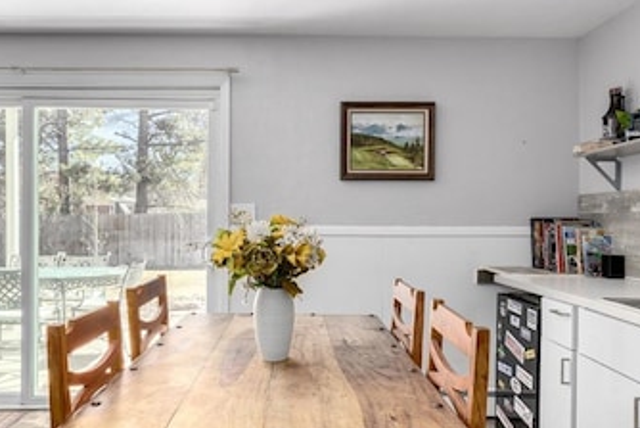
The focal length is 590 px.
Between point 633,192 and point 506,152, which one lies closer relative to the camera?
point 633,192

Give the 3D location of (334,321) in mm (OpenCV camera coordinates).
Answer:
(55, 429, 2364)

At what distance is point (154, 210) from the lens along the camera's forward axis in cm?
381

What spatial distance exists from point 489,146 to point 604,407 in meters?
1.92

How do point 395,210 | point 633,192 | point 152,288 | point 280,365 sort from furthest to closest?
point 395,210
point 633,192
point 152,288
point 280,365

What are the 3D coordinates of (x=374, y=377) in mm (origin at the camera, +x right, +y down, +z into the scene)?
(144, 437, 1590)

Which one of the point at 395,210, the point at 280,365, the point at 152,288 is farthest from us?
the point at 395,210

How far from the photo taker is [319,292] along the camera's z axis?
12.2 feet

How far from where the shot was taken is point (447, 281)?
3778 mm

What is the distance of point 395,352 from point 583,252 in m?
1.90

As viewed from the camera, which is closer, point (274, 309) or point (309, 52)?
point (274, 309)

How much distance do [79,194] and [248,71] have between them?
134cm

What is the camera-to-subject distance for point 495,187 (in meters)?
3.81

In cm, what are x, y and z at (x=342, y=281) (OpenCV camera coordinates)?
(13, 42, 374)

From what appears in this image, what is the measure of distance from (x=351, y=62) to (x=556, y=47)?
1301 millimetres

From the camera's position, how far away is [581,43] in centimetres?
382

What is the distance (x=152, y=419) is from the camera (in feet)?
4.04

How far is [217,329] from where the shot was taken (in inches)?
87.4

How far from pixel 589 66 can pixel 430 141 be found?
106 centimetres

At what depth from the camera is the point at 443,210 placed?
3789mm

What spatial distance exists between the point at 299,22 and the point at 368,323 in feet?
6.39

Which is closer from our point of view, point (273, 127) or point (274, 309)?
point (274, 309)

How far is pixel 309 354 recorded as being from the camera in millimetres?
1842
